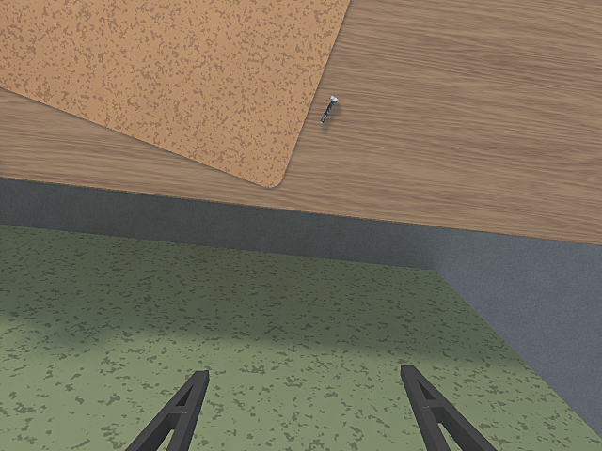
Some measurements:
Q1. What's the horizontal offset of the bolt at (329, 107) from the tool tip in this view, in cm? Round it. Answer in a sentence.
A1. The arm's lateral step to align the jaws with the bolt at (329, 107) is 3 cm to the right.

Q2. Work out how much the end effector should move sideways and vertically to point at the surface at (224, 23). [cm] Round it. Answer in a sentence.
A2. The alignment correction needed for the surface at (224, 23) in the gripper's frame is 7 cm to the left and 18 cm up.

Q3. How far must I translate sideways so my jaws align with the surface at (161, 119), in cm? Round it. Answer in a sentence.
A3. The side offset from the fingertips to the surface at (161, 119) works out to 14 cm to the left.

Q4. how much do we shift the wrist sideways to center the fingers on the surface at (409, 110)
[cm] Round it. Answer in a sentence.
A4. Compared with the fingertips, the surface at (409, 110) sits off to the side by 11 cm to the right.

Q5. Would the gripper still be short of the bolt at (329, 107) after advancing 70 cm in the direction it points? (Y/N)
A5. N

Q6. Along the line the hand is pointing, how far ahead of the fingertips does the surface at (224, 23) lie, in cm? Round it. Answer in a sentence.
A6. The along-axis distance from the fingertips to the surface at (224, 23) works out to 30 cm.

